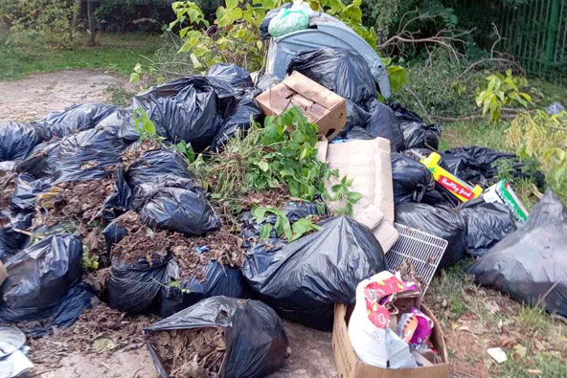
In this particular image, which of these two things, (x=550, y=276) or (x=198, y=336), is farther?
(x=550, y=276)

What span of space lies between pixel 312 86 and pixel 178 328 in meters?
2.19

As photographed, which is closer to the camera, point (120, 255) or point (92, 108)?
point (120, 255)

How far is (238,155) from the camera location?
11.0 ft

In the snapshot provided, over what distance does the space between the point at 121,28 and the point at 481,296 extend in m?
13.1

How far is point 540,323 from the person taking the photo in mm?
2913

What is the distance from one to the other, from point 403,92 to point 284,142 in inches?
126

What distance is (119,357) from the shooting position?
2691 mm

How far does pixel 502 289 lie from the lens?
10.3 ft

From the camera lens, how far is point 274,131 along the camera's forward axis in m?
3.46

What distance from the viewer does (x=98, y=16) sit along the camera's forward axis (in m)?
14.0

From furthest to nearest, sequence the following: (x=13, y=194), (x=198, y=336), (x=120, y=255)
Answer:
(x=13, y=194) > (x=120, y=255) > (x=198, y=336)

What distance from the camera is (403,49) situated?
778 centimetres

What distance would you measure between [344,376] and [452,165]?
7.57ft

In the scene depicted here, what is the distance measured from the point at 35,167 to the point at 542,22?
804cm

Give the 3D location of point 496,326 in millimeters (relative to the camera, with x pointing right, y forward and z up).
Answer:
(1090, 2948, -706)

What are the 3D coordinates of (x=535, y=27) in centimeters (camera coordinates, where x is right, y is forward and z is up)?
(394, 901, 252)

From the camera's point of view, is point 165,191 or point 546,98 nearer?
point 165,191

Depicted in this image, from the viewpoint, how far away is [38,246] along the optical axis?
2.87 metres

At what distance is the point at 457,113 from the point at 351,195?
3.67 meters

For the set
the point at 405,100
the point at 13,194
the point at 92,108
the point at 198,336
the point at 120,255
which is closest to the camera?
the point at 198,336

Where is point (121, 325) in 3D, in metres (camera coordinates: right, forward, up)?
(-0.81, 2.87, -0.68)

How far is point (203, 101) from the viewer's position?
145 inches
